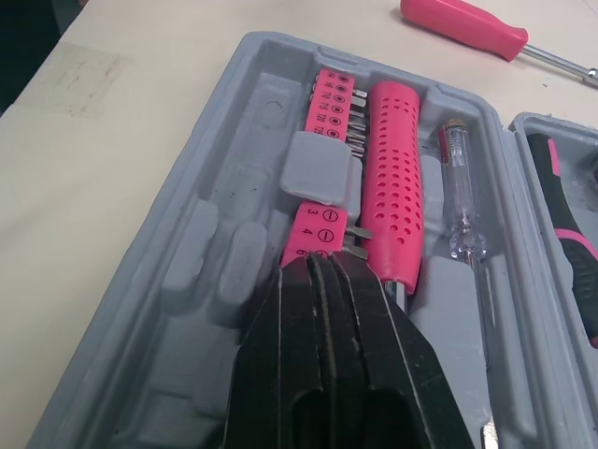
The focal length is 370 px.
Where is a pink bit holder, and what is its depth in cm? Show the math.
Location: (318, 239)
Edge pixels: (290, 232), (343, 244)
Size in pixels = sqrt((343 - 290)**2 + (244 - 232)**2) = 54 px
True size ~ 1.6 cm
Distance = focal length * true size / size in pixels = 370 * 1.6 / 54 = 11.0 cm
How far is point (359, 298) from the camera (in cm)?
6.9
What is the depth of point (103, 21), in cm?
17.1
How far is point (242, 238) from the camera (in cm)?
10.7
